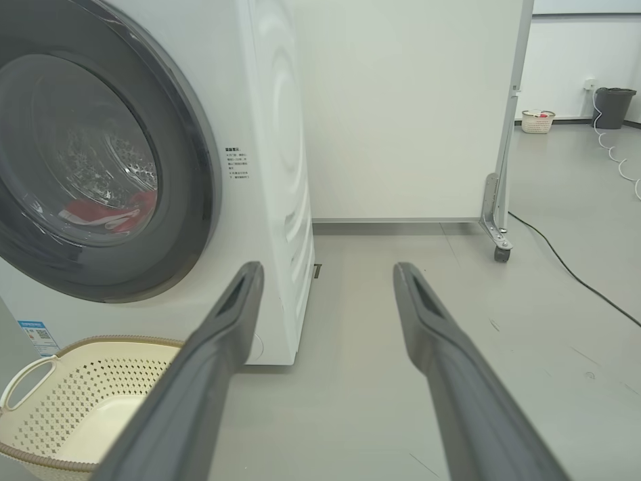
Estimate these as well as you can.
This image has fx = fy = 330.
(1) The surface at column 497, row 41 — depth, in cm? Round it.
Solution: Approx. 92cm.
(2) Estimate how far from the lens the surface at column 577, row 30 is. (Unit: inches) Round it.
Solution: Approx. 96in.
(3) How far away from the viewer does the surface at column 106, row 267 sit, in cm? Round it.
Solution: Approx. 56cm.
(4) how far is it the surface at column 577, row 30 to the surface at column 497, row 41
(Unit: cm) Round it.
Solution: Approx. 224cm.
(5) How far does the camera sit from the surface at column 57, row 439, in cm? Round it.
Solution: Approx. 53cm.
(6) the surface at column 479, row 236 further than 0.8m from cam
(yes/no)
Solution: Yes.
